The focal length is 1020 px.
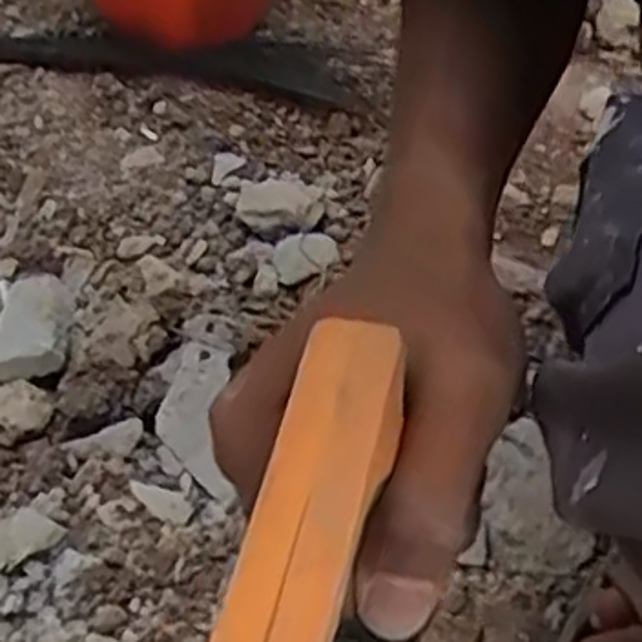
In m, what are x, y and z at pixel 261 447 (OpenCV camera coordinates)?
(-0.014, 0.029, 0.236)

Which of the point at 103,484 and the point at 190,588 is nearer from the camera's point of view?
the point at 190,588

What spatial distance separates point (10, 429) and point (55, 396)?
0.05m

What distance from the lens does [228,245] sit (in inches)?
32.28

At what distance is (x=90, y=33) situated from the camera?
1.04m

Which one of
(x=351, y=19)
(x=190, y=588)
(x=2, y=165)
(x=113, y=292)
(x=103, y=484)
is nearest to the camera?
(x=190, y=588)

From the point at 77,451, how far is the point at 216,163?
30.9cm

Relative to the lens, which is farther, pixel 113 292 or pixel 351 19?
pixel 351 19

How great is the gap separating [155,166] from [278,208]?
145 millimetres

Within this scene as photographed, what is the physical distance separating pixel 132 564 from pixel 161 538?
0.02 meters

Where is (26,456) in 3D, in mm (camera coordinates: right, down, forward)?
(-195, 89, 685)

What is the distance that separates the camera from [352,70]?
957mm

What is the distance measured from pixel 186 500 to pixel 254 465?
0.43 meters

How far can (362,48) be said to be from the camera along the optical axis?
3.196ft

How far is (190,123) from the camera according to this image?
0.93 metres

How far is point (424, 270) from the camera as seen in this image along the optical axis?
265mm

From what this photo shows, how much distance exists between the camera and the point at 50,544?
625 mm

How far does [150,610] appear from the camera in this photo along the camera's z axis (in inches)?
22.94

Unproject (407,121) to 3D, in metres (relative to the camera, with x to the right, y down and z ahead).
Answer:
(0.028, -0.065, 0.329)

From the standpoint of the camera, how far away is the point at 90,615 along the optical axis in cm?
58.5

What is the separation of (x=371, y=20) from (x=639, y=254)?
824 millimetres

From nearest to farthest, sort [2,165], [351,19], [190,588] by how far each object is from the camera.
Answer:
[190,588]
[2,165]
[351,19]

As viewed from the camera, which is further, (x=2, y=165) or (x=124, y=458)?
(x=2, y=165)
